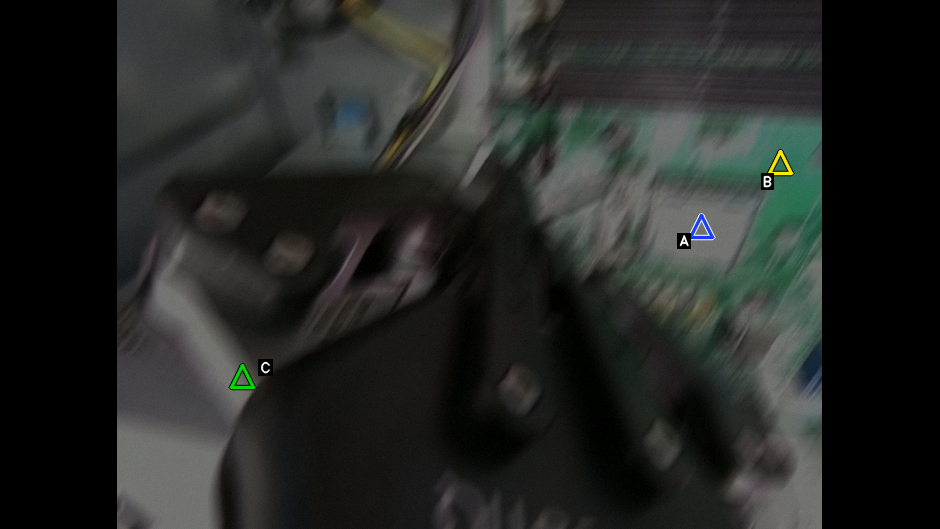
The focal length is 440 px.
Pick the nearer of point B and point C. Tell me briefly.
Point C is nearer.
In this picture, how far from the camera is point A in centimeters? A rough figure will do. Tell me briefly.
Point A sits about 18 centimeters away.
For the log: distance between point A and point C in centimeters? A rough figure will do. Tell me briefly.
About 18 centimeters apart.
